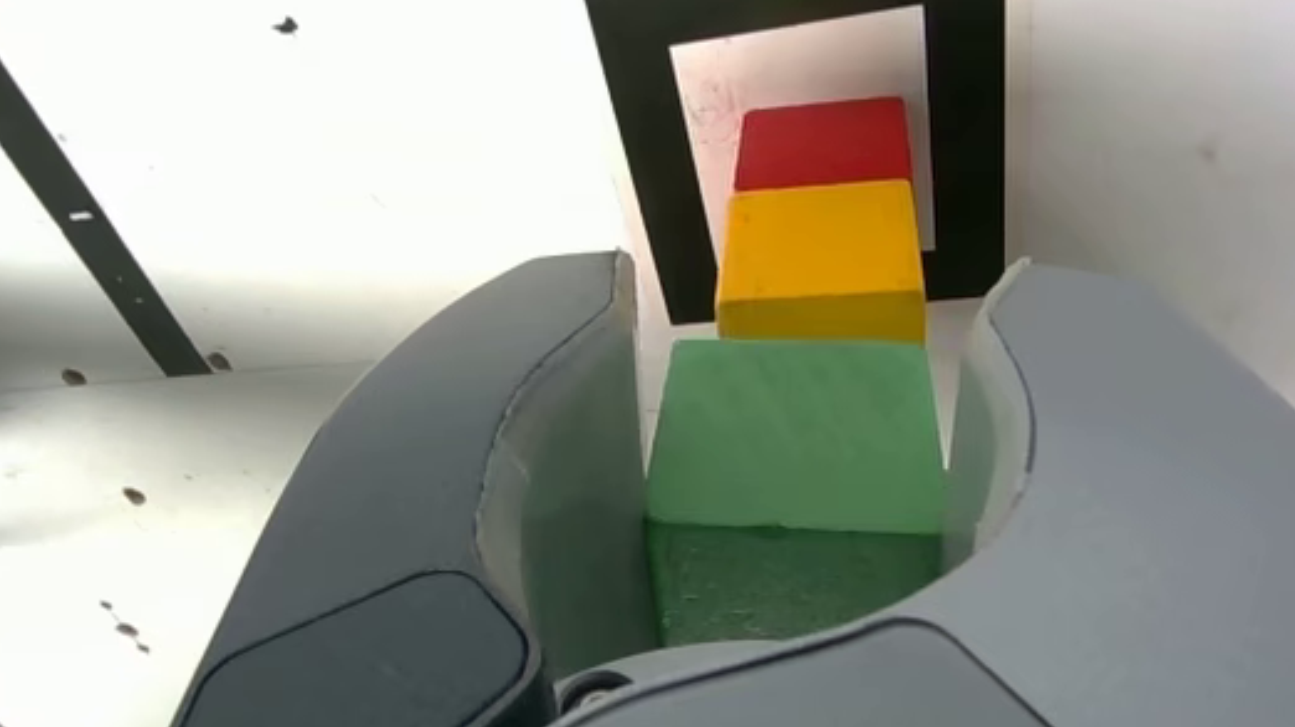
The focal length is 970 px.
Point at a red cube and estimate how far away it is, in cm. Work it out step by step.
Position in the image: (829, 140)
Edges: (740, 149), (906, 138)
Size in pixels = sqrt((906 - 740)**2 + (149 - 138)**2) = 166 px
True size ~ 3.9 cm
Distance = focal length * true size / size in pixels = 970 * 3.9 / 166 = 22.8 cm
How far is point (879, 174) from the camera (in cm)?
21.6
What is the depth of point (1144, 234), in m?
0.257
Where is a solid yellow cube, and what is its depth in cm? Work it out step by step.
Position in the image: (819, 261)
Edges: (725, 261), (919, 261)
Size in pixels = 919 - 725 = 194 px
True size ~ 3.9 cm
Distance = focal length * true size / size in pixels = 970 * 3.9 / 194 = 19.5 cm
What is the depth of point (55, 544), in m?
0.438
